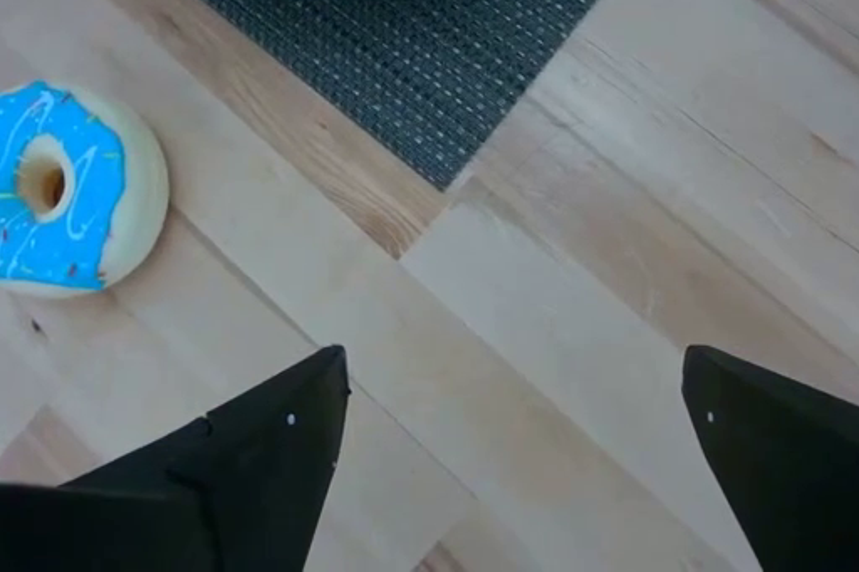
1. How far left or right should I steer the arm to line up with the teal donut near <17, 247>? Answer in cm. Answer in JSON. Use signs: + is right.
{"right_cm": -17.1}
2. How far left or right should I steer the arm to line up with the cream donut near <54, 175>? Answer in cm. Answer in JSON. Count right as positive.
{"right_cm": -16.7}
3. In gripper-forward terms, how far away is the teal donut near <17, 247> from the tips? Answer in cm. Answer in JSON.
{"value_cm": 8.8}
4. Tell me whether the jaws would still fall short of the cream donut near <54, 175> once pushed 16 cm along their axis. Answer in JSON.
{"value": false}
